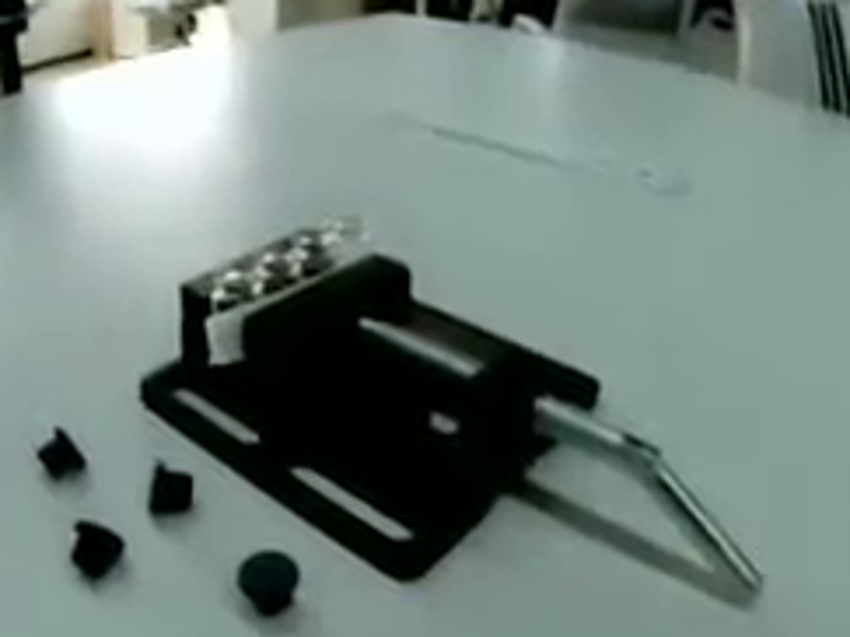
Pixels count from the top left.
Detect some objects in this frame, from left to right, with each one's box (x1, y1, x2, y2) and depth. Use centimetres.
small black plastic part: [70, 522, 126, 581]; 22.7 cm
small black plastic part: [147, 462, 192, 518]; 25.2 cm
small black plastic part: [238, 550, 301, 620]; 21.7 cm

